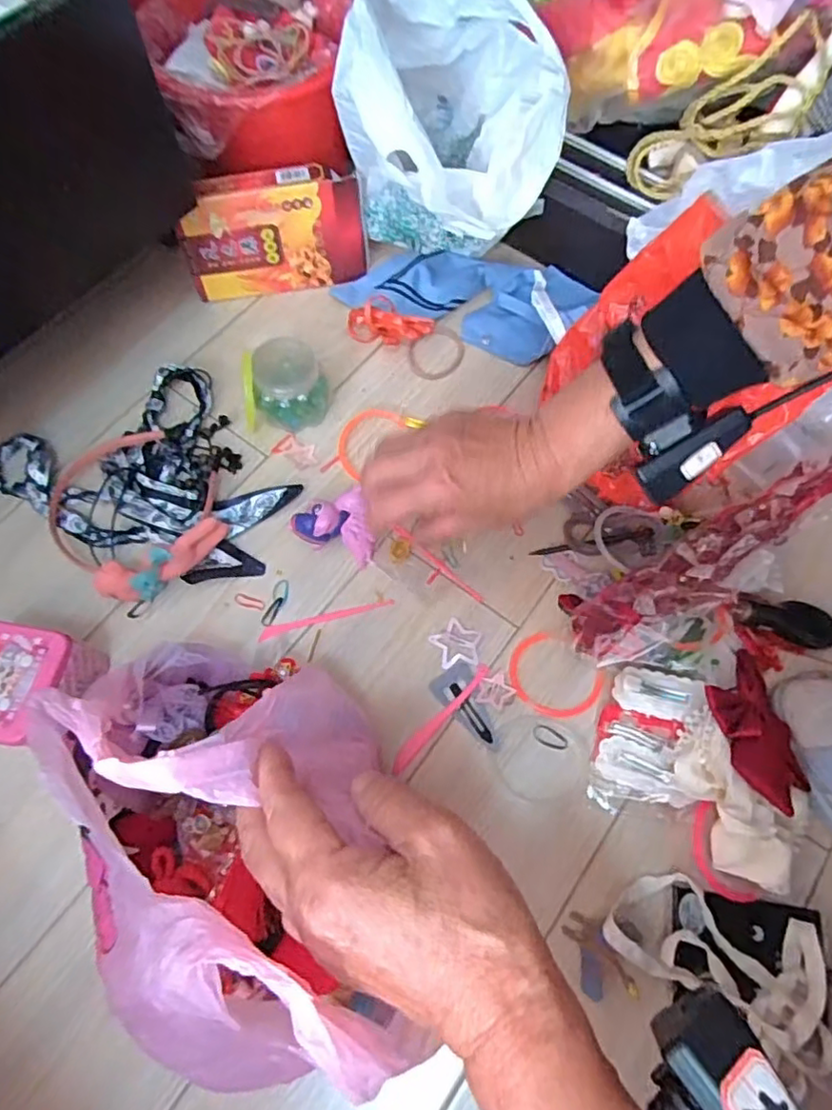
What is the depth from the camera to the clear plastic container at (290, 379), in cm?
54.2
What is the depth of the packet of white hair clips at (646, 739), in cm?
44.7
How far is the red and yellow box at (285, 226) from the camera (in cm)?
58.6
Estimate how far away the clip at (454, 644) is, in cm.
48.6
